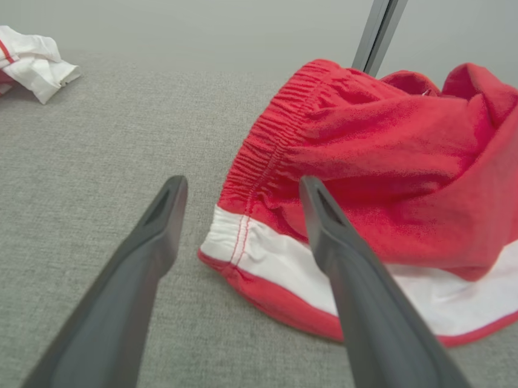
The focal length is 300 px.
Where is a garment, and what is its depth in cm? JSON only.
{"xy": [480, 229], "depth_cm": 12.8}
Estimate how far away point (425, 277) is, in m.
0.149
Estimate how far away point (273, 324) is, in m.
0.134
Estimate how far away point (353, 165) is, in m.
0.125
